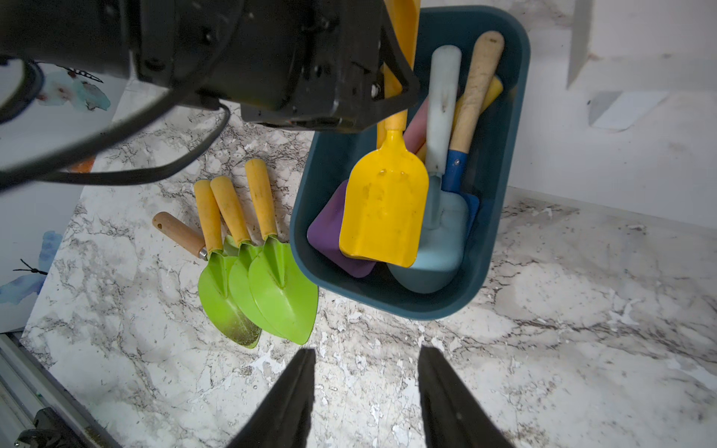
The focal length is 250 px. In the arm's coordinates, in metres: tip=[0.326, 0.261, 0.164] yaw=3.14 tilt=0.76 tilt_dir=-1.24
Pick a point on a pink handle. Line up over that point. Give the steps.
Pink handle: at (416, 124)
Where the gripper would land: (410, 321)
Error right in the picture: about 0.018 m
Error up in the picture: about 0.171 m
Picture right, in the arm's axes = (cos(yaw), sin(yaw)) = (cos(3.14), sin(3.14)) = (-1.000, 0.002)
Picture up, in the arm's axes = (-sin(yaw), cos(yaw)) = (-0.002, -1.000)
Move = error right * picture right + error up * picture up = 0.018 * (-1.000, 0.002) + 0.171 * (-0.002, -1.000) = (-0.018, -0.171) m
New position = tip + move = (0.326, 0.261) + (-0.018, -0.171) = (0.308, 0.090) m
Length of the move = sqrt((-0.018)^2 + (-0.171)^2) = 0.172 m
Lined up already (within 0.02 m)? 0.172 >= 0.02, so no
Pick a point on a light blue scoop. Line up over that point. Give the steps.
Light blue scoop: at (438, 240)
Where the gripper would land: (410, 321)
Error right in the picture: about 0.031 m
Error up in the picture: about 0.065 m
Picture right, in the arm's axes = (cos(yaw), sin(yaw)) = (cos(3.14), sin(3.14)) = (-1.000, 0.002)
Picture up, in the arm's axes = (-sin(yaw), cos(yaw)) = (-0.002, -1.000)
Move = error right * picture right + error up * picture up = 0.031 * (-1.000, 0.002) + 0.065 * (-0.002, -1.000) = (-0.031, -0.065) m
New position = tip + move = (0.326, 0.261) + (-0.031, -0.065) = (0.295, 0.196) m
Length of the move = sqrt((-0.031)^2 + (-0.065)^2) = 0.072 m
Lined up already (within 0.02 m)? 0.072 >= 0.02, so no
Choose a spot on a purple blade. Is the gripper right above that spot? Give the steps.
Purple blade: at (329, 236)
Where the gripper would land: (410, 321)
Error right in the picture: about -0.069 m
Error up in the picture: about 0.073 m
Picture right, in the arm's axes = (cos(yaw), sin(yaw)) = (cos(3.14), sin(3.14)) = (-1.000, 0.002)
Picture up, in the arm's axes = (-sin(yaw), cos(yaw)) = (-0.002, -1.000)
Move = error right * picture right + error up * picture up = -0.069 * (-1.000, 0.002) + 0.073 * (-0.002, -1.000) = (0.069, -0.073) m
New position = tip + move = (0.326, 0.261) + (0.069, -0.073) = (0.395, 0.188) m
Length of the move = sqrt(0.069^2 + (-0.073)^2) = 0.100 m
Lined up (within 0.02 m)? 0.100 >= 0.02, so no
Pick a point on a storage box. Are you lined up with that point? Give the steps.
Storage box: at (500, 155)
Where the gripper would land: (410, 321)
Error right in the picture: about 0.080 m
Error up in the picture: about 0.119 m
Picture right, in the arm's axes = (cos(yaw), sin(yaw)) = (cos(3.14), sin(3.14)) = (-1.000, 0.002)
Picture up, in the arm's axes = (-sin(yaw), cos(yaw)) = (-0.002, -1.000)
Move = error right * picture right + error up * picture up = 0.080 * (-1.000, 0.002) + 0.119 * (-0.002, -1.000) = (-0.080, -0.119) m
New position = tip + move = (0.326, 0.261) + (-0.080, -0.119) = (0.246, 0.142) m
Length of the move = sqrt((-0.080)^2 + (-0.119)^2) = 0.143 m
Lined up (within 0.02 m)? 0.143 >= 0.02, so no
